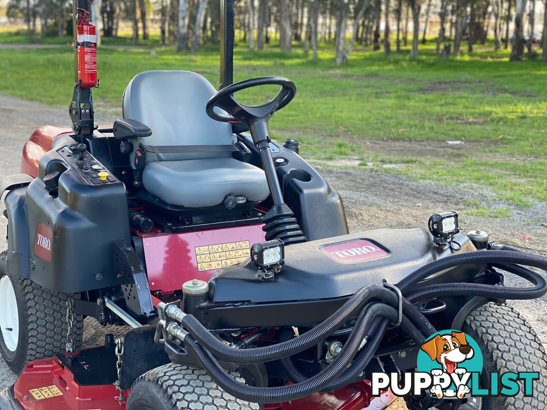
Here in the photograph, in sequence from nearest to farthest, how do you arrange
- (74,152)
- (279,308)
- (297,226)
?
(279,308) → (297,226) → (74,152)

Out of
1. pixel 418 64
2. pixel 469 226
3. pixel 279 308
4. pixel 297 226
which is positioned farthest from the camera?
pixel 418 64

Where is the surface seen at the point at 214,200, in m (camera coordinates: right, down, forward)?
(-0.28, -0.02, 2.96)

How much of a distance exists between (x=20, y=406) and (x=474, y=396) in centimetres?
189

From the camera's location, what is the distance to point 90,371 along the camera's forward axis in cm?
275

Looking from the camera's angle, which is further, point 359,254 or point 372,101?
point 372,101

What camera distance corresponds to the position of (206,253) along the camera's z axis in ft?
9.77

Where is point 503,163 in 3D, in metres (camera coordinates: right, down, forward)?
(3.15, -0.57, 8.46)

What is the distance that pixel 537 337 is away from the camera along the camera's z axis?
2479 millimetres

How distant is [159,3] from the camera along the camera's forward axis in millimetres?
51469

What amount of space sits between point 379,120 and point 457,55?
2294 cm

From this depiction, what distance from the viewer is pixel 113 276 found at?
2766 millimetres

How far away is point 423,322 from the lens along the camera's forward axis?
2086 millimetres

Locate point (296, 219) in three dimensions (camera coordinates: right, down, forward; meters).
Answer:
(0.10, 0.06, 2.72)

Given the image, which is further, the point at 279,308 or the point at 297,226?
the point at 297,226

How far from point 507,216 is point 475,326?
13.0 feet

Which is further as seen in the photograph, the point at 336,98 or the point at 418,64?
the point at 418,64

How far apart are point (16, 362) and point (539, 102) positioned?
1392 cm

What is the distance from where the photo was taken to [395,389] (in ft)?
7.10

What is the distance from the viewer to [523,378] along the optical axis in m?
2.25

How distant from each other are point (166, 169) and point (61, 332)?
978 millimetres

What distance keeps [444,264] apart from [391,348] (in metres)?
0.35

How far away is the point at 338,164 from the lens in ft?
27.3
